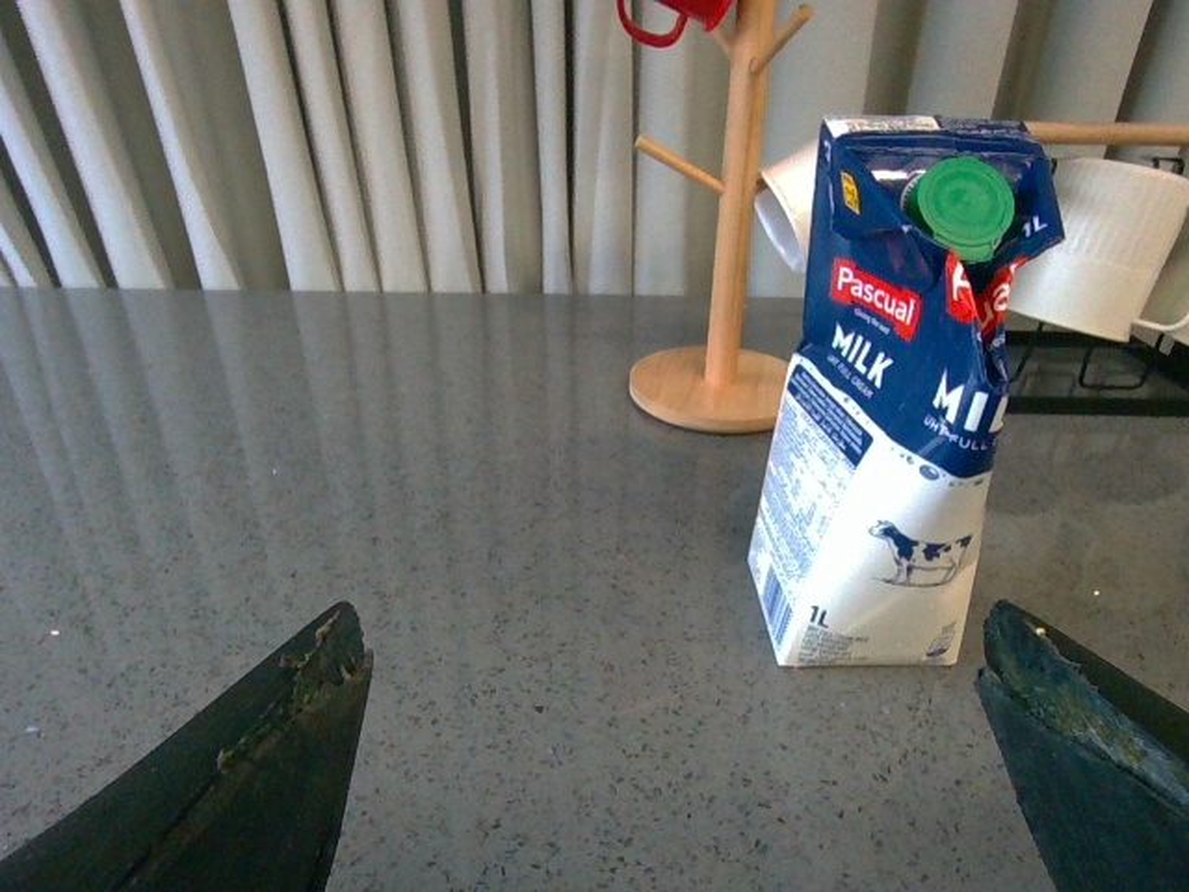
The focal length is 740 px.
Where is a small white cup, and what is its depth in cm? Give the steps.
Position in the image: (1091, 287)
Endpoints: (1092, 335), (1135, 165)
Apparent span = √((1135 − 1092)² + (335 − 165)²) = 175 px
Real span ≈ 9.7 cm
Distance = focal length × real span ÷ apparent span = 740 × 9.7 ÷ 175 = 41.0 cm
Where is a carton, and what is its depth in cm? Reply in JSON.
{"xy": [894, 404], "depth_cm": 24.3}
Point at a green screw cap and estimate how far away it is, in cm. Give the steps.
Position in the image: (963, 203)
Endpoints: (924, 173), (1002, 233)
Apparent span = √((1002 − 924)² + (233 − 173)²) = 98 px
Real span ≈ 3.0 cm
Distance = focal length × real span ÷ apparent span = 740 × 3.0 ÷ 98 = 22.7 cm
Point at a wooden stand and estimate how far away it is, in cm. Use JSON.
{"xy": [716, 389], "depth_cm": 50.6}
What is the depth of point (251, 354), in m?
0.58
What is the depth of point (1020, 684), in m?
0.09
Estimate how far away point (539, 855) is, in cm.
23.0
